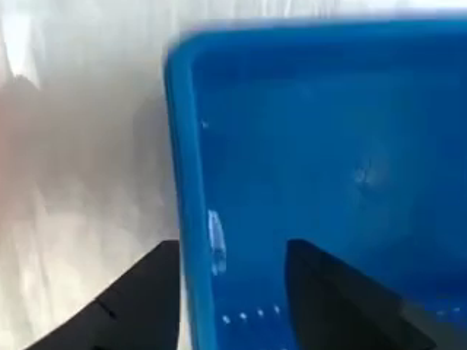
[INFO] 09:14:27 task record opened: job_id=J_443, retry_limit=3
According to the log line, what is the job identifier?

The job identifier is J_443.

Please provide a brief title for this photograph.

Robot Gripper Above an Empty Blue Bin

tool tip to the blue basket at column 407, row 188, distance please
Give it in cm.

approximately 13.4 cm

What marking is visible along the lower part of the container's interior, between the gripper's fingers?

A row of small pale dots

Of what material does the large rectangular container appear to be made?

It appears to be made of plastic.

